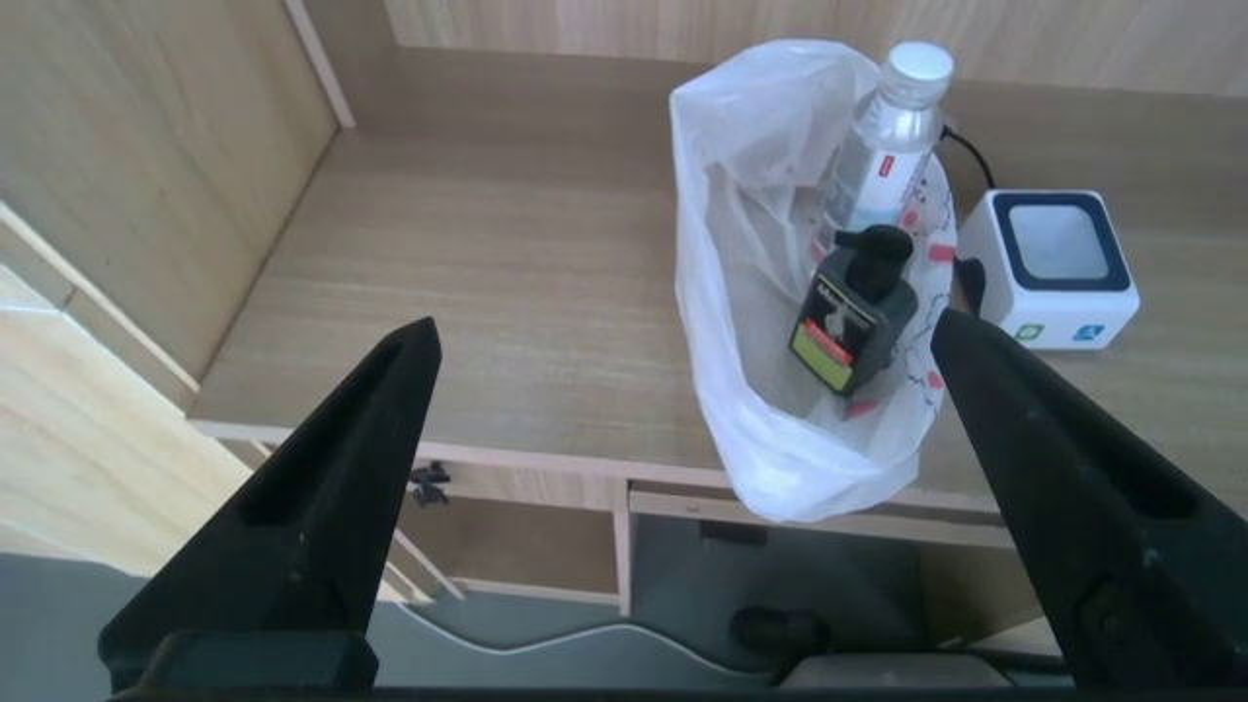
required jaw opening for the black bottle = 6 centimetres
